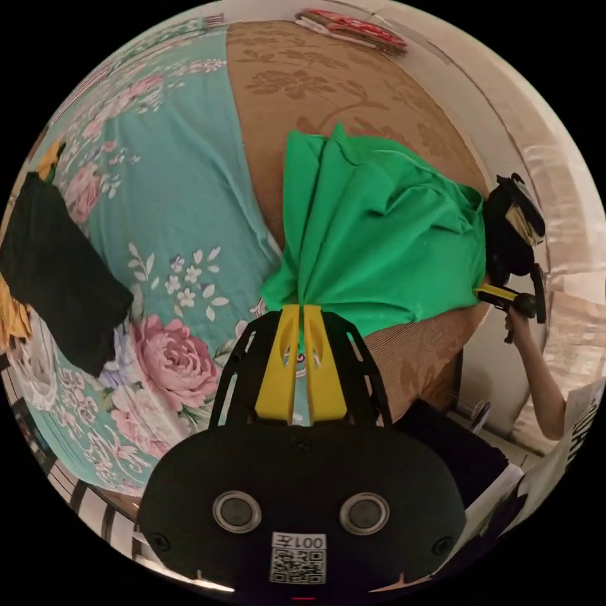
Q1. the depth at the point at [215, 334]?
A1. 201 mm

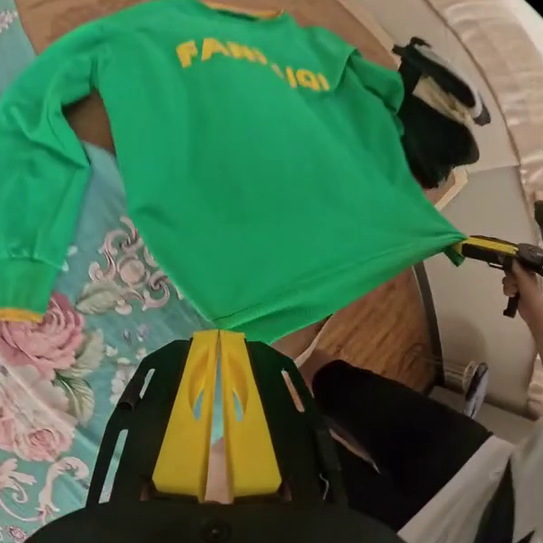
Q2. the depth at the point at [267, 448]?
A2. 62 mm

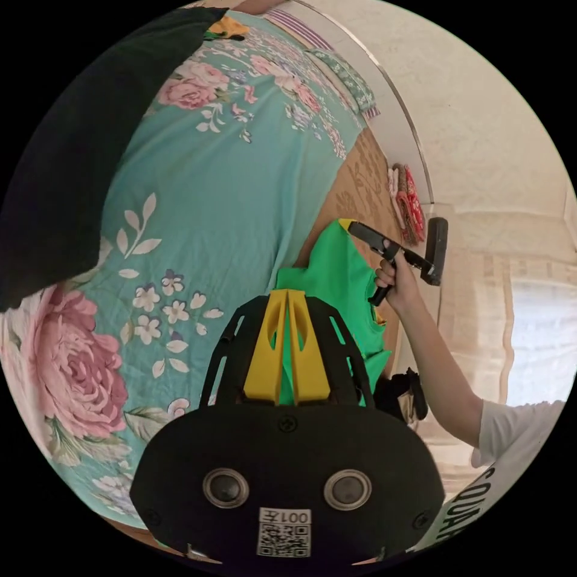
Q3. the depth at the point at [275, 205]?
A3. 223 mm

